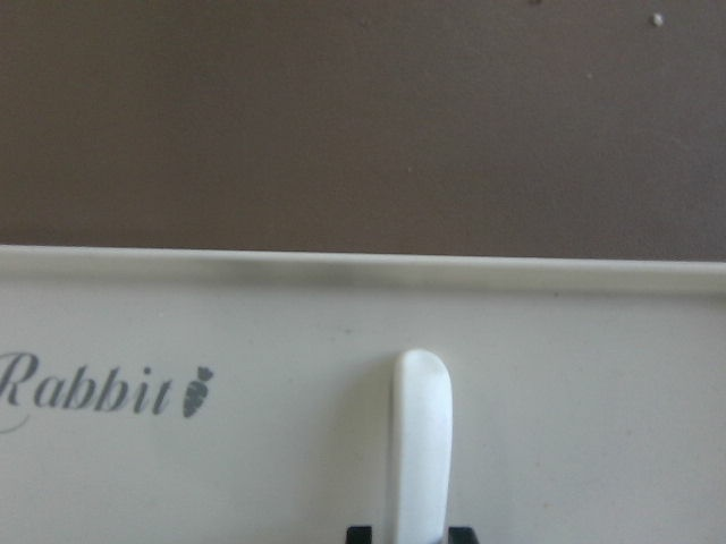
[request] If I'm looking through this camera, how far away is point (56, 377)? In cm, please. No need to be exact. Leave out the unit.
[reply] 18
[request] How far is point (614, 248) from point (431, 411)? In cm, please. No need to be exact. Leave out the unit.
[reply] 7
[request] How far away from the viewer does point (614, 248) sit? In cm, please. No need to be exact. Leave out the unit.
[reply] 16
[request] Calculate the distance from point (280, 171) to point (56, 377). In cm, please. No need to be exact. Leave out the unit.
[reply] 10
